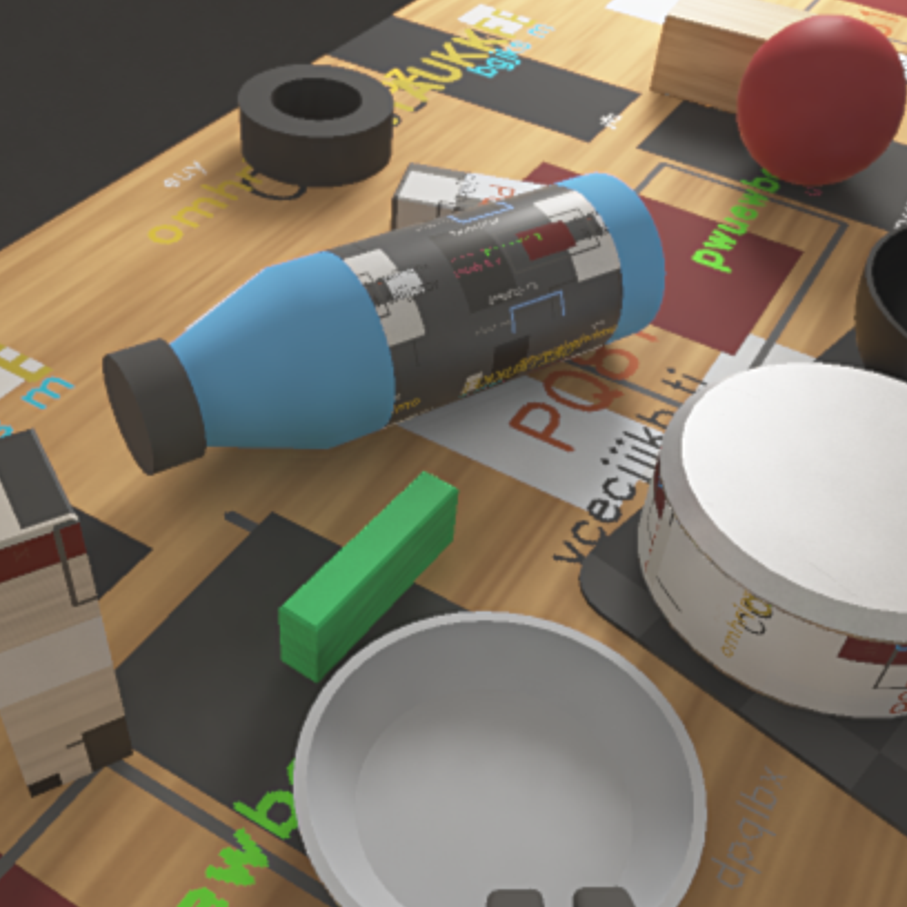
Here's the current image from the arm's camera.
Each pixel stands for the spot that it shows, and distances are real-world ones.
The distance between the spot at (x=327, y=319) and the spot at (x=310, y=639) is 7.6 cm.
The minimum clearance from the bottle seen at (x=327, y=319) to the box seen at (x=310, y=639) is 2.1 cm.
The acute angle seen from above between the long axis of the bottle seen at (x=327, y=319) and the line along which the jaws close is 32°.
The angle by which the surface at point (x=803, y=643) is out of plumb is 0°.
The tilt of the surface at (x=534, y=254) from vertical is 57°.
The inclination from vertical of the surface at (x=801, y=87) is 28°.
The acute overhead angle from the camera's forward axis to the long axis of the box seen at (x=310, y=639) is 30°.
